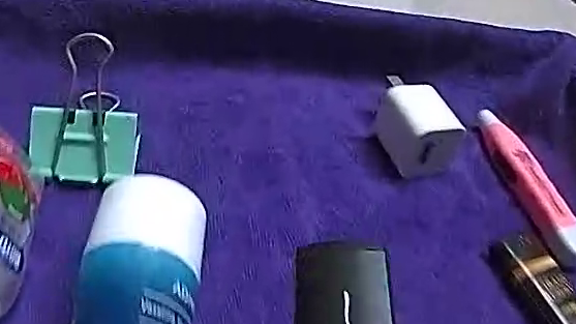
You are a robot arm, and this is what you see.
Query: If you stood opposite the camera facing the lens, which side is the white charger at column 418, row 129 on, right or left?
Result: Left
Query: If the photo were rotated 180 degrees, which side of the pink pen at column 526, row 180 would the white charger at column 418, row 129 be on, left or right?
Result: Right
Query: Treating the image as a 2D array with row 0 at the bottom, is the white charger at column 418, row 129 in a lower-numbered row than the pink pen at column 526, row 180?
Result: No
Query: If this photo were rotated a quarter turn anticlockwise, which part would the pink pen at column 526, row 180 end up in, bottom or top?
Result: Top
